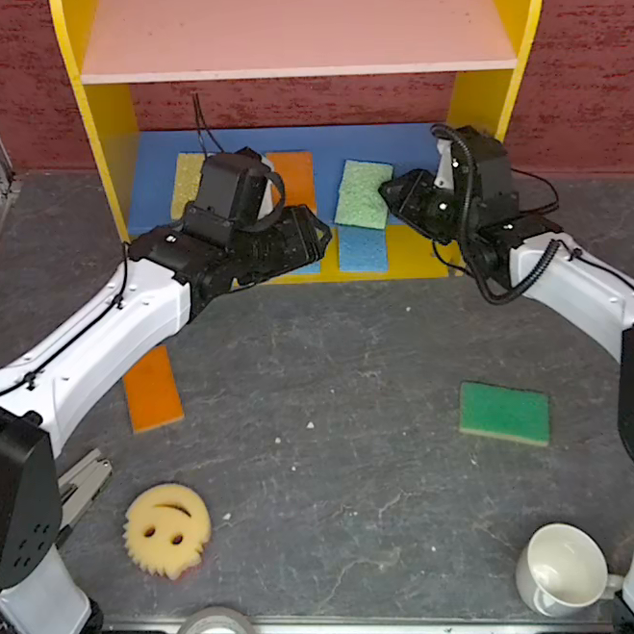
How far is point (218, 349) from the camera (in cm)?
101.3
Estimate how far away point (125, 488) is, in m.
0.880
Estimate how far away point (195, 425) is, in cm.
93.8
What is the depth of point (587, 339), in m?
0.632
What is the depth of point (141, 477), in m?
0.892
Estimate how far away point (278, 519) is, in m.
0.861
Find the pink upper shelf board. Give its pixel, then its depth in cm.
(334, 22), 83.4 cm
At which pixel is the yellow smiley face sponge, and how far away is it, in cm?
(167, 526), 82.2 cm
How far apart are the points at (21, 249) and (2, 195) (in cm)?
17.3
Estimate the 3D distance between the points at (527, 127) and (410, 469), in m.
0.616
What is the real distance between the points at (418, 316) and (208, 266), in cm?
51.7
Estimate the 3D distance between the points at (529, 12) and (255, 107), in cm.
52.5
